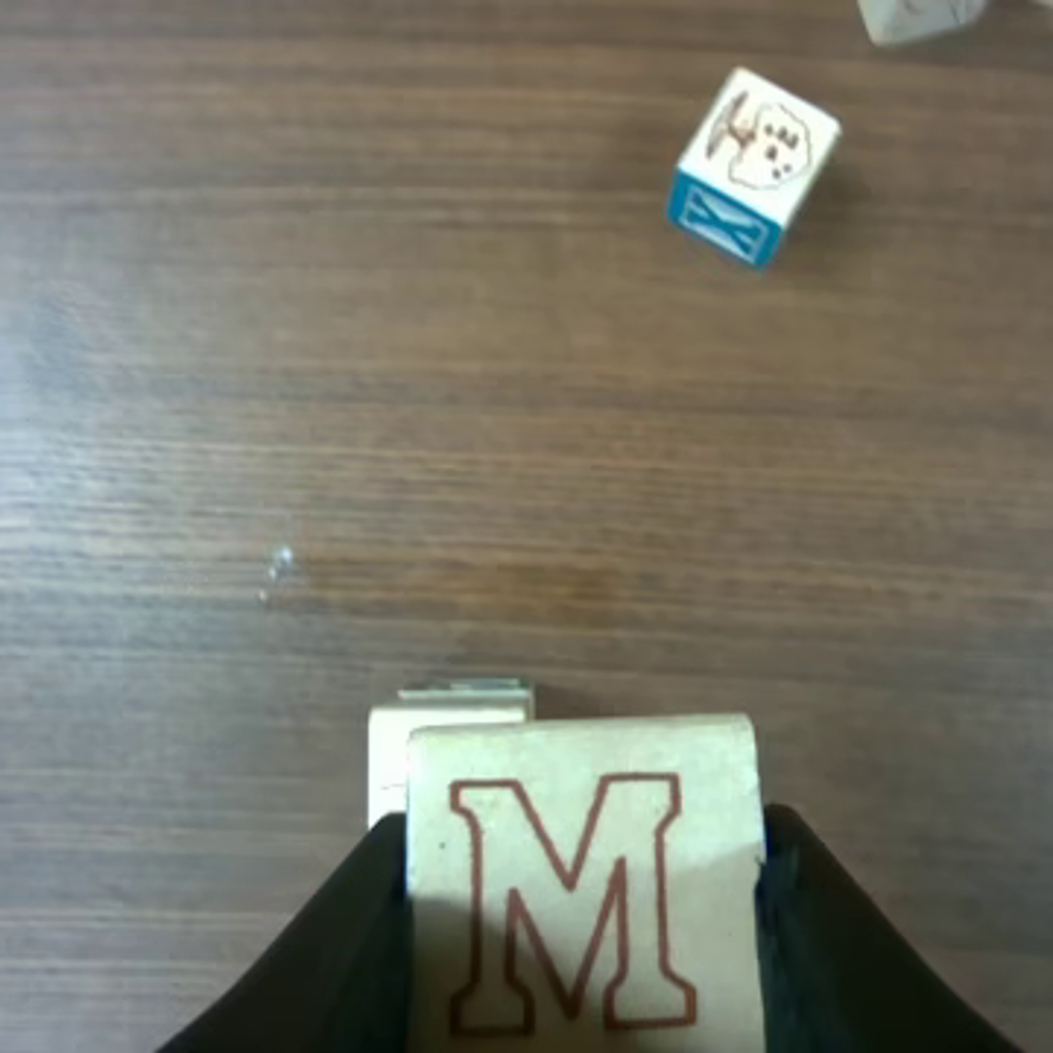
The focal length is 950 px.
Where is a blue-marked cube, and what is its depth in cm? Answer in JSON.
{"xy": [759, 168], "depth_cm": 22.5}
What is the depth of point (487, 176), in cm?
25.5
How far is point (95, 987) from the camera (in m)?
0.235
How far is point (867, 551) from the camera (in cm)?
24.7
